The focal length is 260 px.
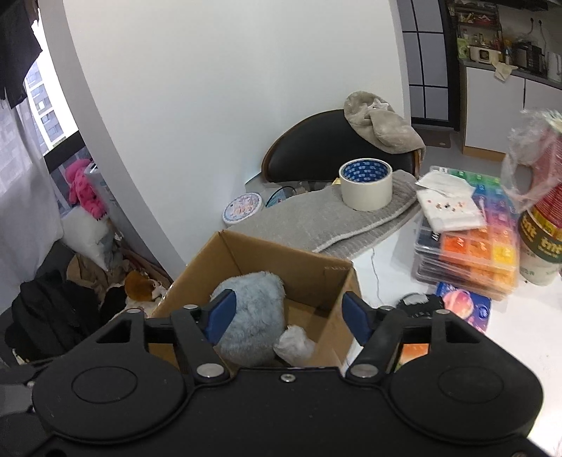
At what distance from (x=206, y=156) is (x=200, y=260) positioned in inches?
20.26

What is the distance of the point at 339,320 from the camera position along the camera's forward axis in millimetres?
190

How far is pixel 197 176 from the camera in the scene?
682mm

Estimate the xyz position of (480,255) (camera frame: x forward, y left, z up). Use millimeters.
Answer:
(225, -207, -25)

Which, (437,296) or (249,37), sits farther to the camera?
(249,37)

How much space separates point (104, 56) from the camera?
1.175ft

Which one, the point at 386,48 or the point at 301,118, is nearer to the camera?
the point at 386,48

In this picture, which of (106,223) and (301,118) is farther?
(106,223)

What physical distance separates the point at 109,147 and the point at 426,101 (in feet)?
8.284

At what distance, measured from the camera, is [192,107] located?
609mm

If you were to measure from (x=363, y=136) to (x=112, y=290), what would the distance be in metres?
1.578

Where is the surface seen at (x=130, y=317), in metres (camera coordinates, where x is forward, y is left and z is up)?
(0.078, 0.057, -0.031)

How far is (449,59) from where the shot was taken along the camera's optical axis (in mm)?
1566

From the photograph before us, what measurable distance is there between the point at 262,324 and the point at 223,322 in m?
0.104

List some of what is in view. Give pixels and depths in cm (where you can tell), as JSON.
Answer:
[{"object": "blue toy", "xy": [253, 316], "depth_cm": 22.1}, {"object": "can", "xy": [541, 239]}, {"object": "grey cloth", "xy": [316, 221], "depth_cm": 39.3}, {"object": "box", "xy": [309, 270], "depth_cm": 24.4}, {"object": "tape roll", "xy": [365, 187], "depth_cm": 36.8}]

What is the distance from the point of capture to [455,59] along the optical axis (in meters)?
1.512

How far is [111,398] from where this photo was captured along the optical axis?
0.038 metres

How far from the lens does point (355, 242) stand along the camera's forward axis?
0.358 m
